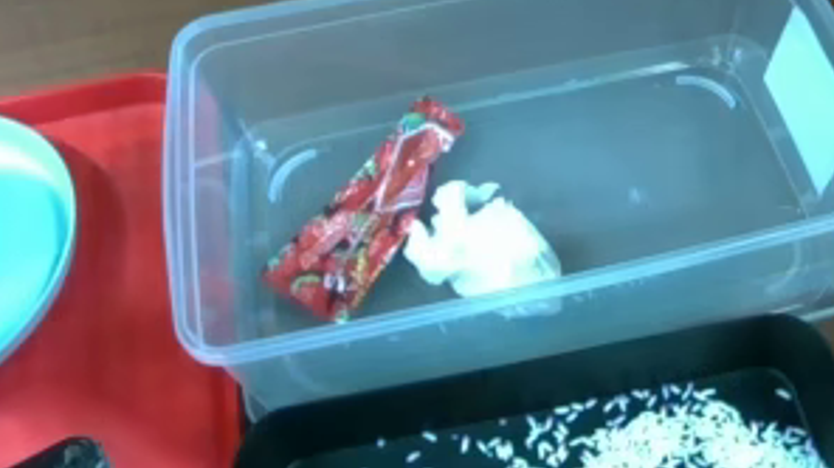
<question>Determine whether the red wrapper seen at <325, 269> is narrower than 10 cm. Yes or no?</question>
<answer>Yes.</answer>
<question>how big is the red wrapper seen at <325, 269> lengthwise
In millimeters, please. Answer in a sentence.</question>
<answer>The true length of the red wrapper seen at <325, 269>, not its pixel size, is 128 mm.</answer>
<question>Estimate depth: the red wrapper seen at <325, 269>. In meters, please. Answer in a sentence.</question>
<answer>The distance from the camera to the red wrapper seen at <325, 269> is 0.457 m.</answer>
